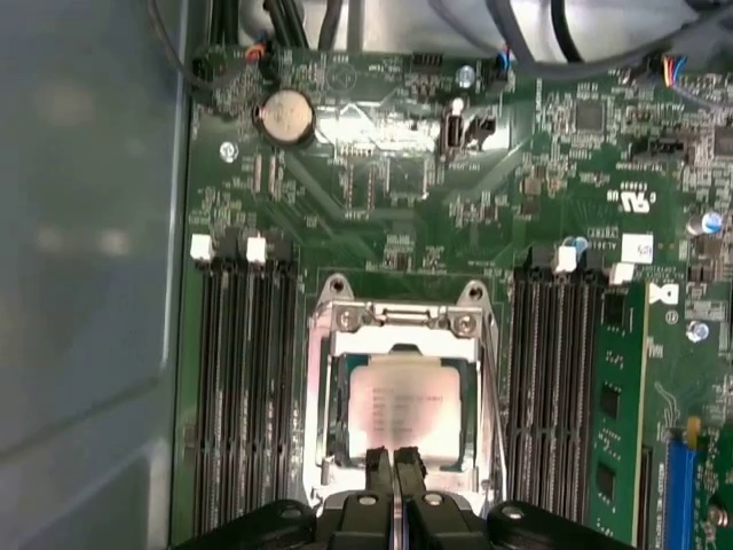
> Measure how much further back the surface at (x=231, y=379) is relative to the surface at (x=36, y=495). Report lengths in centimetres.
roughly 7.3 centimeters
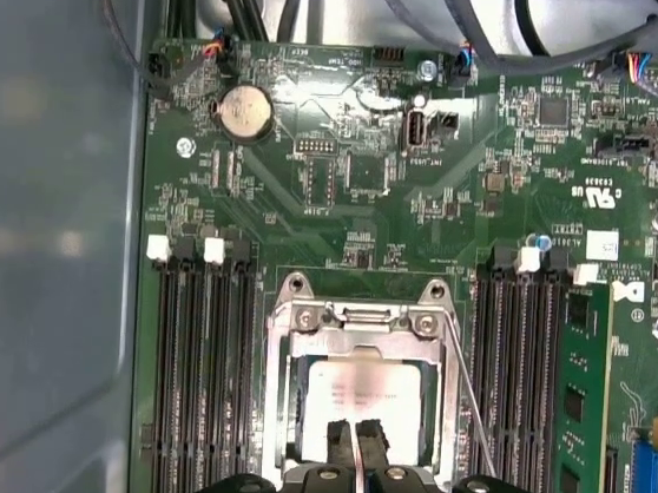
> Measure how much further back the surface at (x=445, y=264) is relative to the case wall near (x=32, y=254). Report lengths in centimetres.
roughly 6.6 centimeters
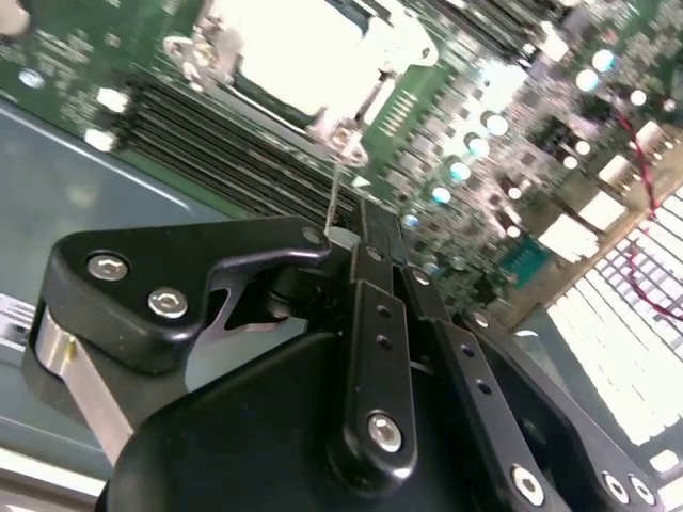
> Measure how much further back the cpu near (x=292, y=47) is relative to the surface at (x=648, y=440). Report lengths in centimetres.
roughly 3.4 centimeters
